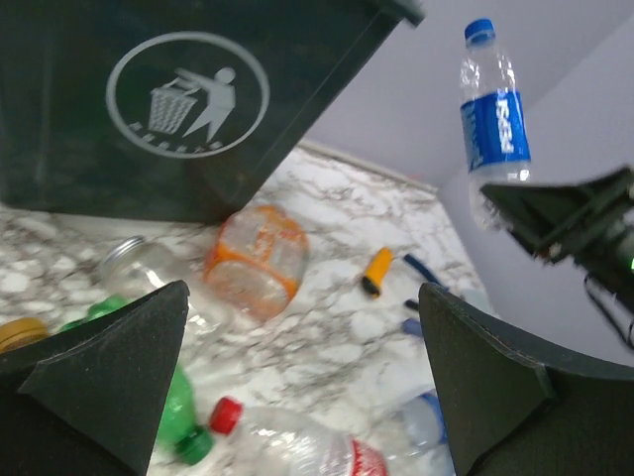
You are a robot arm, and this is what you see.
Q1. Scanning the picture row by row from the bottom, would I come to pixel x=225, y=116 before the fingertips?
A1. no

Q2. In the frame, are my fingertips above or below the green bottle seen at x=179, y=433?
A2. above

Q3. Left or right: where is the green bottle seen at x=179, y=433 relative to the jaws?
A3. left

